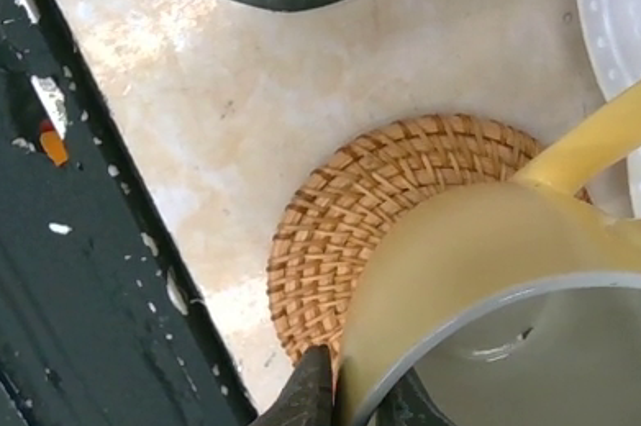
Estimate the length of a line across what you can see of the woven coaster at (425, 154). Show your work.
True span ≈ 8.6 cm
Opposite edges: (272, 316), (471, 116)
Span in pixels = sqrt((471 - 272)^2 + (316 - 116)^2) = 282 px
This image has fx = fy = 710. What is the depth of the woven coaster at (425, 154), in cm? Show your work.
Depth = focal length * true span / span in pixels = 710 * 8.6 / 282 = 21.7 cm
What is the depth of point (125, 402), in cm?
22.9
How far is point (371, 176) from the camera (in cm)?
21.0
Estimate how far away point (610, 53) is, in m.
0.192
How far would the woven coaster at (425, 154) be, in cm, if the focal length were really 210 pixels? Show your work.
Depth = focal length * true span / span in pixels = 210 * 8.6 / 282 = 6.4 cm
